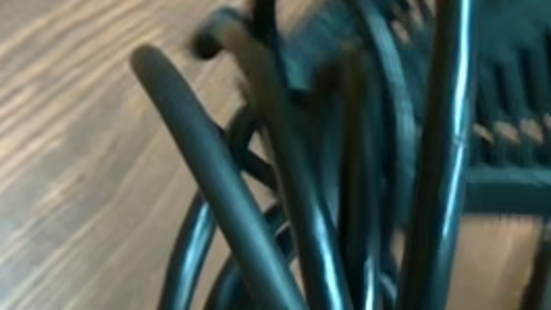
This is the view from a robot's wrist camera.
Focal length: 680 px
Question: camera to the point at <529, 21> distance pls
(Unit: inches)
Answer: The camera is 4.1in from the point at <529, 21>.

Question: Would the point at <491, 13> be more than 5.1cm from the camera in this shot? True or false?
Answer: true

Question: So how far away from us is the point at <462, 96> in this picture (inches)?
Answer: I'd estimate 3.1in.

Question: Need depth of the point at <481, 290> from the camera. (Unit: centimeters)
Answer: About 47.4cm.

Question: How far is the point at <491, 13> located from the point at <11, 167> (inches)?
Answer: 11.8in or so.

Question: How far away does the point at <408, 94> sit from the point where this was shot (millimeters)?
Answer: Somewhere near 107mm.

